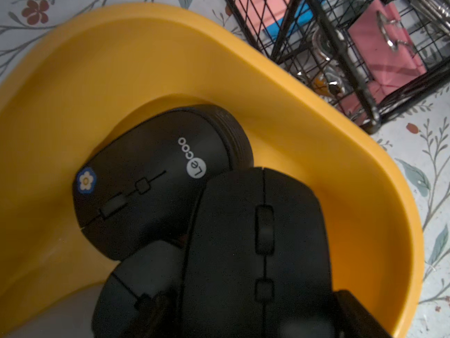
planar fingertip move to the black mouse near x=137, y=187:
52mm left; 32mm up
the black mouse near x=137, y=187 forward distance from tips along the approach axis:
31mm
